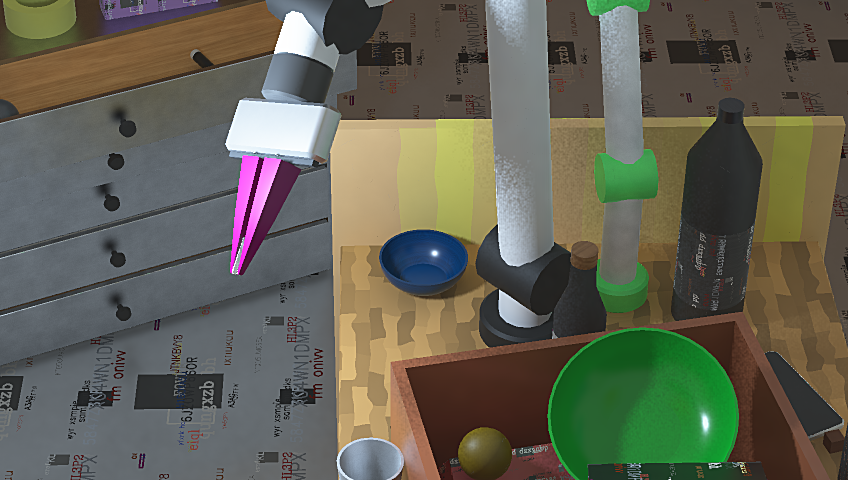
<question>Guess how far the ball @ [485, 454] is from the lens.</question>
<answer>2.19 meters</answer>
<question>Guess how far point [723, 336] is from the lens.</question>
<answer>2.35 meters</answer>
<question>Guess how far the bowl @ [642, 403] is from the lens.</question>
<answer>2.26 meters</answer>
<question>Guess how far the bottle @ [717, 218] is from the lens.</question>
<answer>2.46 meters</answer>
